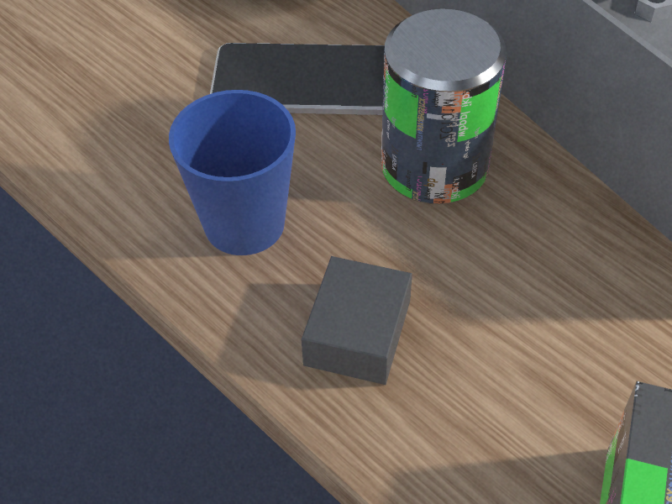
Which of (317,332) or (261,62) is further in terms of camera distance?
(261,62)

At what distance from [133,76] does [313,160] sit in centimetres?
16.2

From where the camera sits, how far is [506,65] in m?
0.72

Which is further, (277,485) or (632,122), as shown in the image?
(277,485)

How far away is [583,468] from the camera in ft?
1.84

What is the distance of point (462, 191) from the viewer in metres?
0.67

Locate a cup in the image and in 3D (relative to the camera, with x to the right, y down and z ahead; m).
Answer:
(233, 150), at (-0.067, -0.066, 0.658)

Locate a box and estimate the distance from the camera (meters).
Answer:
(357,320), 0.587 meters

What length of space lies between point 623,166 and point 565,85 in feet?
0.22

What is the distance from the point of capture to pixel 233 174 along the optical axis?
671mm

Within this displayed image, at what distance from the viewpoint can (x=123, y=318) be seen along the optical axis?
1.57 meters

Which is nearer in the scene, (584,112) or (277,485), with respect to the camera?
(584,112)

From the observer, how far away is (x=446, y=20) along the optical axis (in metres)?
0.63

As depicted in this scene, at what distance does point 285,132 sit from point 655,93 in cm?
22.4

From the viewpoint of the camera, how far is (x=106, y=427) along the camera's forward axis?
1.45 m

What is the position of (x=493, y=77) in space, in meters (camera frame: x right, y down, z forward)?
(0.093, -0.103, 0.602)

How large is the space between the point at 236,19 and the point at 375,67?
12.8 centimetres

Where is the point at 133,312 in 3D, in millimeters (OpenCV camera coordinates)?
(-315, 93, 1576)

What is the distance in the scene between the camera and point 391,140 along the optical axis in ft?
2.14
